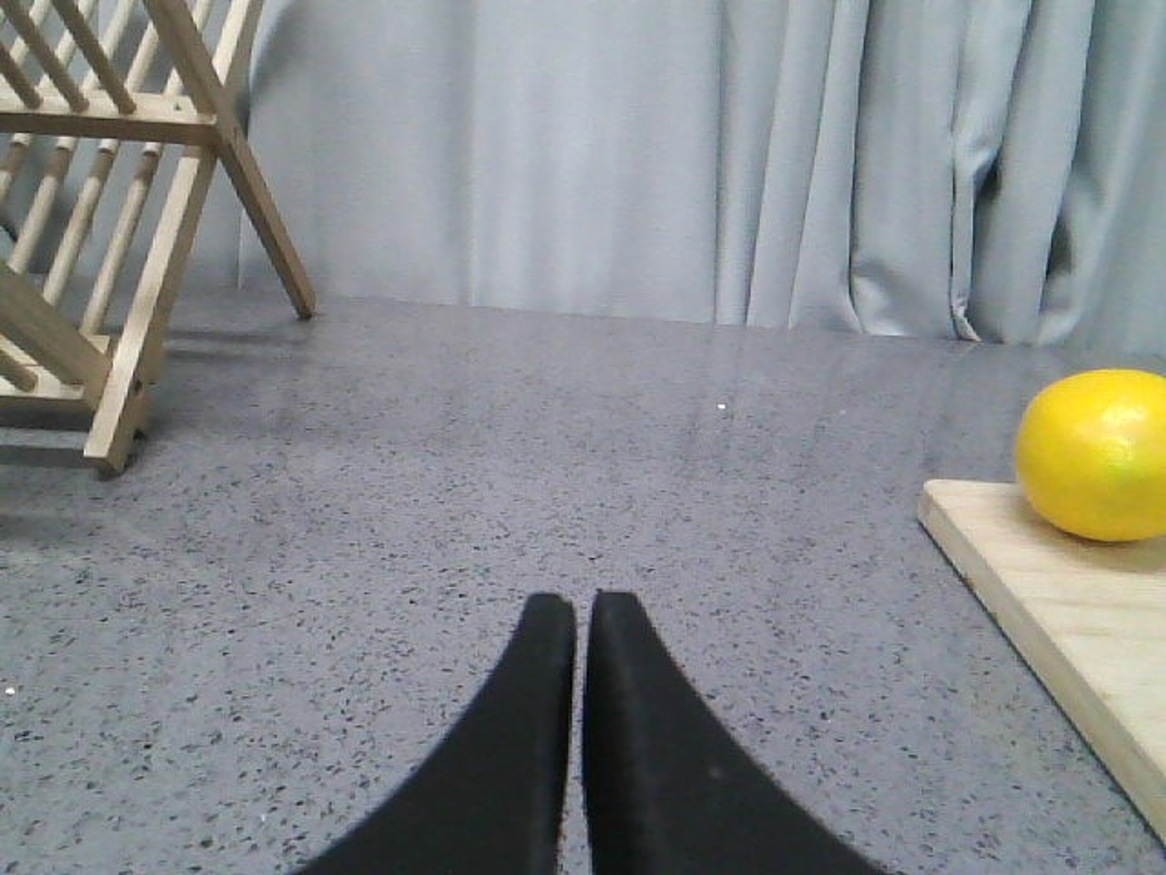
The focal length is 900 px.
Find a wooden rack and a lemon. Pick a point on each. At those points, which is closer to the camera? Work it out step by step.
Wooden rack: at (92, 95), depth: about 44.0 cm
Lemon: at (1090, 438), depth: about 31.7 cm
Depths: 31.7 < 44.0
Closer: lemon
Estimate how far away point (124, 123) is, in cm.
44.1
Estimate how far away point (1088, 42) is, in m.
0.622
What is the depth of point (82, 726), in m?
0.243
